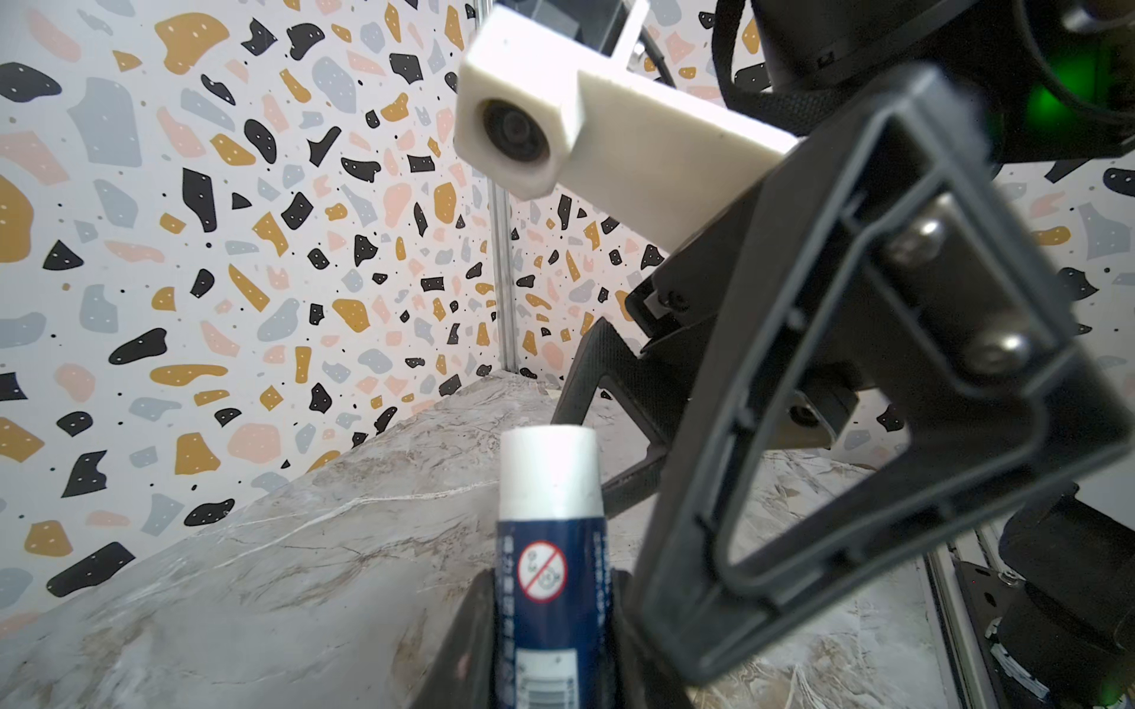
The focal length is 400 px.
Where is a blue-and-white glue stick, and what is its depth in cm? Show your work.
Pixel: (553, 569)
Opposite edges: (496, 567), (609, 567)
Size in the image = 609 - 496 = 113 px
Actual size ≈ 2.3 cm
Depth = focal length * actual size / size in the image = 400 * 2.3 / 113 = 8.1 cm
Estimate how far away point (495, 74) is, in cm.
9.5
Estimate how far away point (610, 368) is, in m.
0.149
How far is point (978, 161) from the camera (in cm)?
6.1
